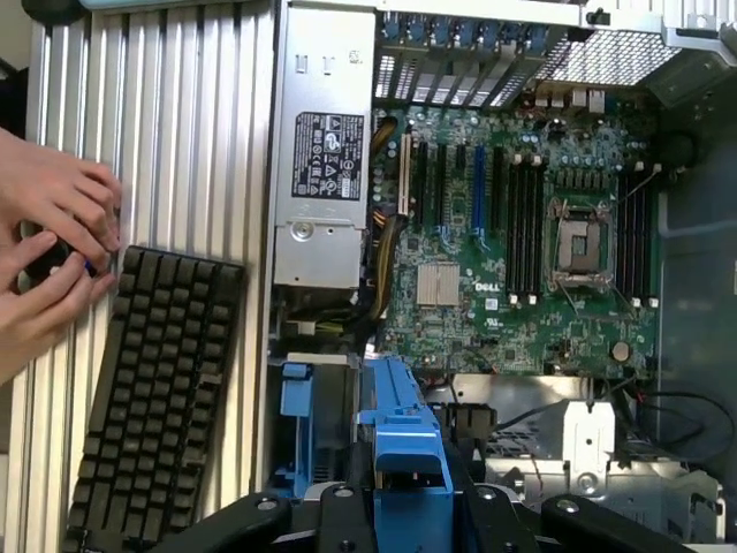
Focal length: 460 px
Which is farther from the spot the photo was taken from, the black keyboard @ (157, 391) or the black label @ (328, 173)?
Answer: the black keyboard
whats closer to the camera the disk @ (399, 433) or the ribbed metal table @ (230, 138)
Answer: the disk
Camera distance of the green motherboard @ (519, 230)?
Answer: about 49.4 cm
